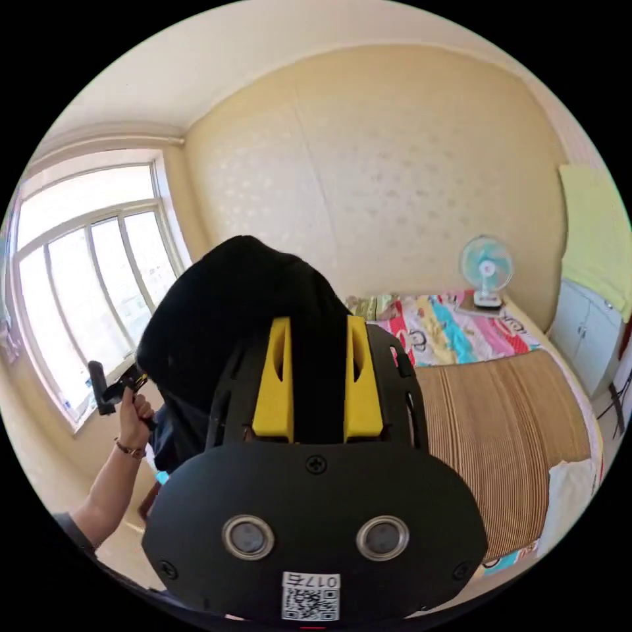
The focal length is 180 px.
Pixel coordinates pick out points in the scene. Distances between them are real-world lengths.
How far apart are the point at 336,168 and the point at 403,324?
121.4 centimetres

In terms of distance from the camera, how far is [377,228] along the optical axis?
1.226 m

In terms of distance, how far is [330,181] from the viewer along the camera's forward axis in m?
1.143

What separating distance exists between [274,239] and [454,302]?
1577mm

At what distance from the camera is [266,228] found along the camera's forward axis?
1.515 metres

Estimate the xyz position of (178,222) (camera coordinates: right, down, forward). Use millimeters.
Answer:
(-1448, -1049, 1432)

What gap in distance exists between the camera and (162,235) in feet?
4.762

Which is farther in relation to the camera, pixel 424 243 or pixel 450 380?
pixel 424 243

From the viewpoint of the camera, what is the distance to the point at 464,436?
440mm

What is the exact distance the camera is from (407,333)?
105.3cm

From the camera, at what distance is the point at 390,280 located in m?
1.398

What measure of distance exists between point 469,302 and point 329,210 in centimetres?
124.3

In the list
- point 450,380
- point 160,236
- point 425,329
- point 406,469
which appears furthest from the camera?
point 160,236

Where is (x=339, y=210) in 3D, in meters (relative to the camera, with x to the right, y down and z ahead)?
(0.161, -0.847, 1.248)

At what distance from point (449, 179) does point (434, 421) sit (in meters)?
1.464

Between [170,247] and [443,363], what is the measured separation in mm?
2541

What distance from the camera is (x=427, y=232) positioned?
110.9cm

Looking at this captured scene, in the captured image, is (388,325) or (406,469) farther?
(388,325)

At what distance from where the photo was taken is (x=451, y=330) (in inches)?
36.28

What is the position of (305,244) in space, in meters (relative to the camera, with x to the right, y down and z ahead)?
(-0.104, -0.665, 1.484)

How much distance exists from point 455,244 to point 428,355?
35.23 inches

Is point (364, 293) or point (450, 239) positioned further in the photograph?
point (364, 293)

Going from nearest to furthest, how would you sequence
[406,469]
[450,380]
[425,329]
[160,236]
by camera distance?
[406,469] < [450,380] < [425,329] < [160,236]
